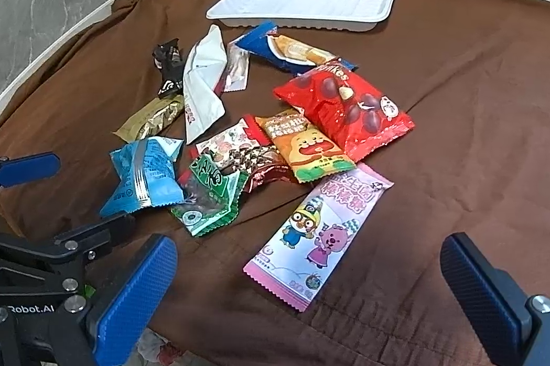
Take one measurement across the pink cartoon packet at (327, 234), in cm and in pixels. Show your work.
Physical span ≈ 4.6 cm
Edges: (294, 211), (347, 249)
Apparent span = √((347 − 294)² + (249 − 211)²) = 65 px
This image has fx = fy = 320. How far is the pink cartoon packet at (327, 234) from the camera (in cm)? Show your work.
Distance from the camera = focal length × physical span / apparent span = 320 × 4.6 / 65 = 22.6 cm
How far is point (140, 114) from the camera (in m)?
0.315
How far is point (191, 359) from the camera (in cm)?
83.6
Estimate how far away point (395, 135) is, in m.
0.258
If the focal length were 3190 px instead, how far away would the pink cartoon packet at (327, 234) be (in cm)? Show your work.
Distance from the camera = focal length × physical span / apparent span = 3190 × 4.6 / 65 = 225.8 cm
